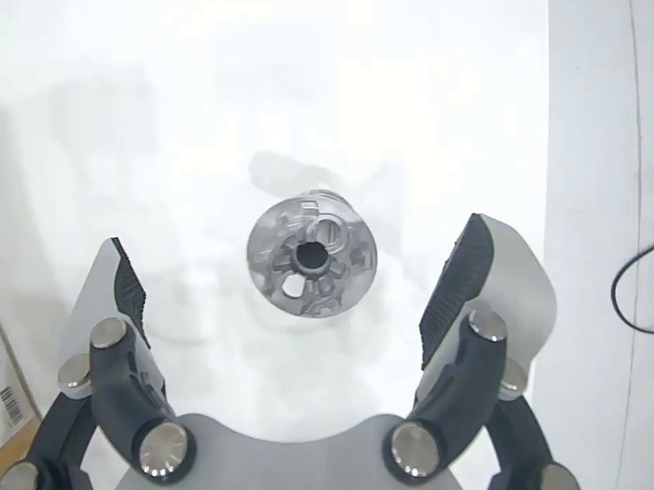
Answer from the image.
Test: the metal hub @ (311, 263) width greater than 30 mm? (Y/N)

Y

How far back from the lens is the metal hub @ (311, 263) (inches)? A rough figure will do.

6 in

